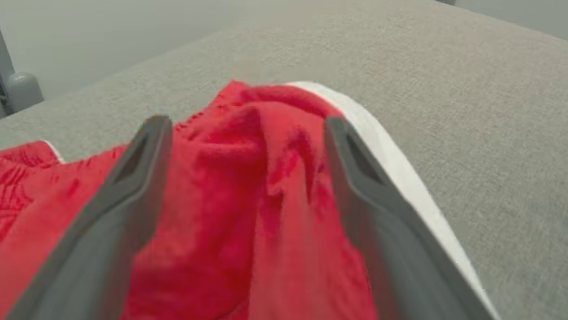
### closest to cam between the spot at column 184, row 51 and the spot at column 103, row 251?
The spot at column 103, row 251.

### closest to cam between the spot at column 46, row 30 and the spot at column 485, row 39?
The spot at column 485, row 39.

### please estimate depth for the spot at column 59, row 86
562 mm.

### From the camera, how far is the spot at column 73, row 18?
521 mm.

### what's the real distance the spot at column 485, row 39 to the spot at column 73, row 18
518 mm.

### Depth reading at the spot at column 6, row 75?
500 mm.

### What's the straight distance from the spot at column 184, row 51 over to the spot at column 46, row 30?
282 mm.

